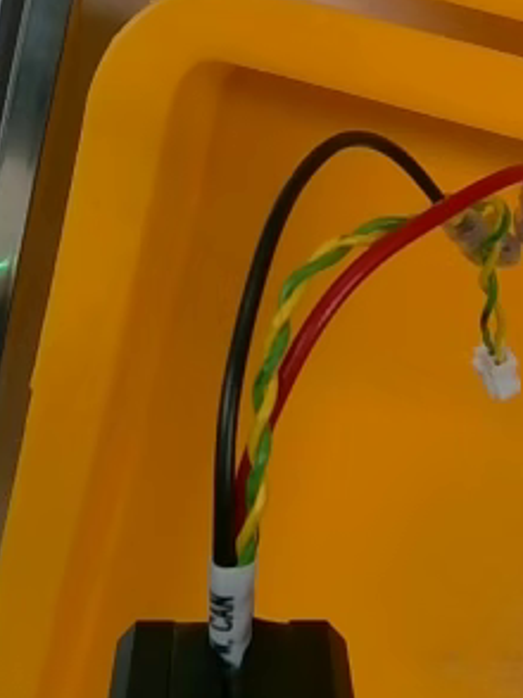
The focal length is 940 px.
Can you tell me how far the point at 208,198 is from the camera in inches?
9.89

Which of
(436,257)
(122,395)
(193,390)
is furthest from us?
(193,390)

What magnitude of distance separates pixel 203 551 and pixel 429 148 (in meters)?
0.138

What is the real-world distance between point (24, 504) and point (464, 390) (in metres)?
0.122

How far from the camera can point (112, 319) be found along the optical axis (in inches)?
7.75

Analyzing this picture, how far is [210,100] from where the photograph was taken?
23.3cm

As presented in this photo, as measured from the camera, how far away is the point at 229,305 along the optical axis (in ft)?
0.862

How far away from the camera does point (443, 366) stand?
263mm

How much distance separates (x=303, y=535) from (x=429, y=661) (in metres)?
0.055

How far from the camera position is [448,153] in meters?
0.241

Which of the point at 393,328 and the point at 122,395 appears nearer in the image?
the point at 122,395

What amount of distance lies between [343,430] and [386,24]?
133 mm

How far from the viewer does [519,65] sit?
17.0 centimetres

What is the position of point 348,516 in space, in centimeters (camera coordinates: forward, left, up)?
(28.3, -2.5, -4.7)

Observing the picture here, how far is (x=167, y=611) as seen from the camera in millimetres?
302

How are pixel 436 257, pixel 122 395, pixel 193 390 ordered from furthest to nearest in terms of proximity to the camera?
pixel 193 390 → pixel 436 257 → pixel 122 395

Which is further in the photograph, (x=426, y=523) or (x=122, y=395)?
(x=426, y=523)

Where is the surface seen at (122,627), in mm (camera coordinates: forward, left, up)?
(306, 43, -85)

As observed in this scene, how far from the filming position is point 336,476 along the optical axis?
0.913 ft

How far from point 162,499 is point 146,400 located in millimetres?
33

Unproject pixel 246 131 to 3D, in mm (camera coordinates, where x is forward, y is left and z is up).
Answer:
(244, 4, 58)

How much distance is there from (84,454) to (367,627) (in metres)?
0.126
